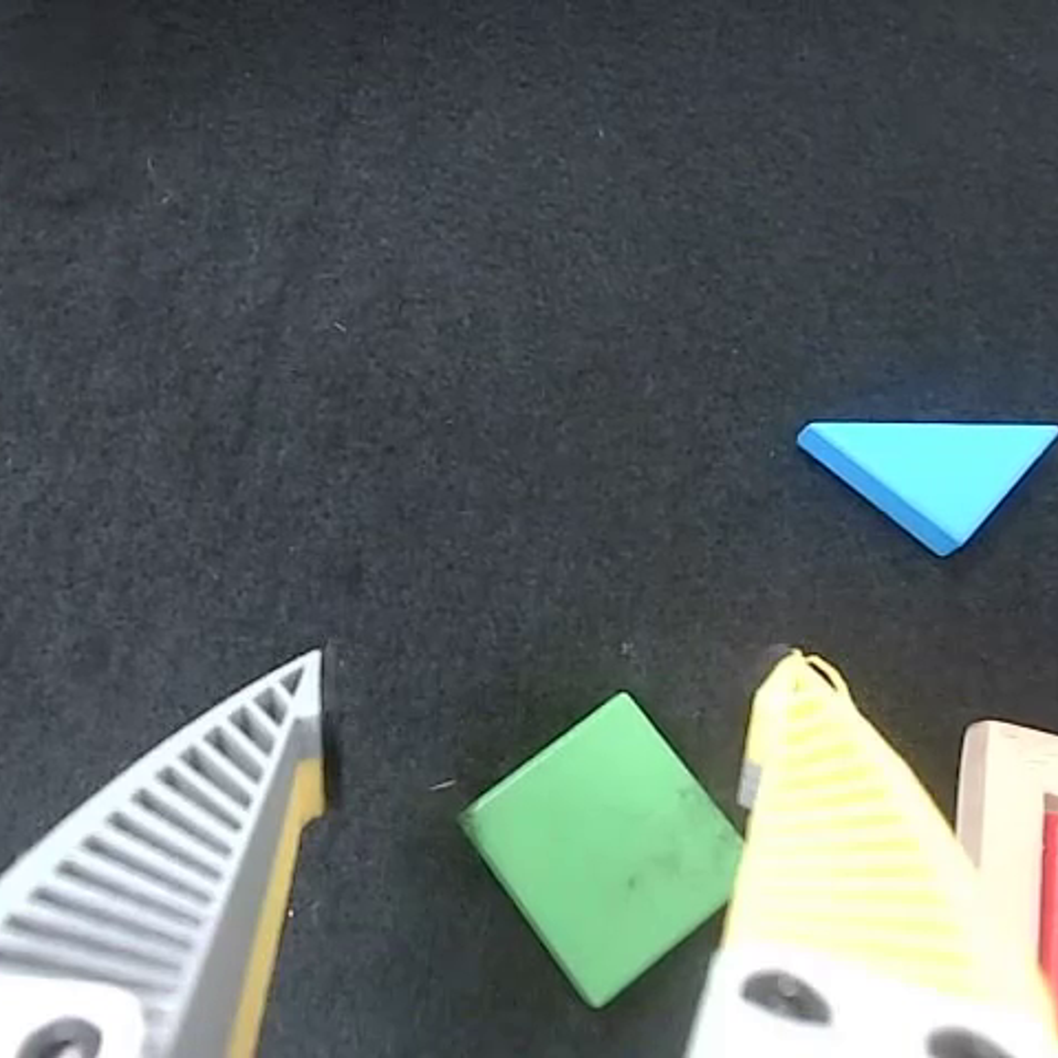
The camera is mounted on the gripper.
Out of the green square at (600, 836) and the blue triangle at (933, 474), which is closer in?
the green square

